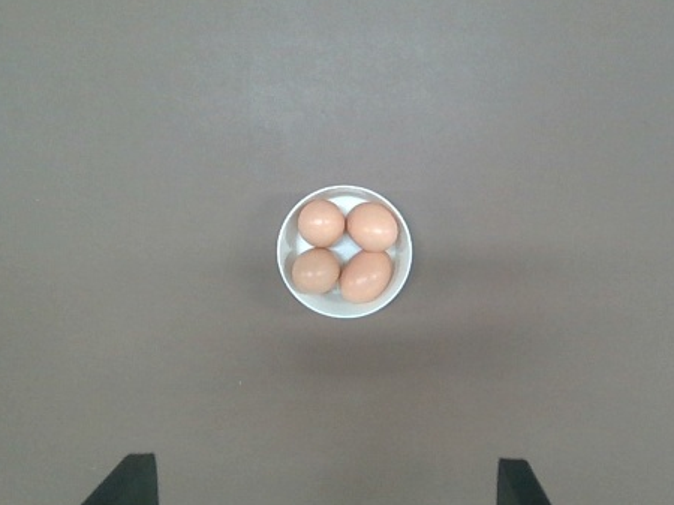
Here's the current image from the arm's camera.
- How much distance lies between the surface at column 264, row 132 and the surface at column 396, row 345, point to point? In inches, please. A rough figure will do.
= 9
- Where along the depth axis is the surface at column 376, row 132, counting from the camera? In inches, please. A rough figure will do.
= 21
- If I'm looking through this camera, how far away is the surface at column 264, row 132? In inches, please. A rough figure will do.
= 21
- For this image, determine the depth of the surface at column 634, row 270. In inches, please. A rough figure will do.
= 22
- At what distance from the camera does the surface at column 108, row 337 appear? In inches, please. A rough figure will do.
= 23
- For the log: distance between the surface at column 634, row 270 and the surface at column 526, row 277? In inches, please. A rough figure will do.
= 4
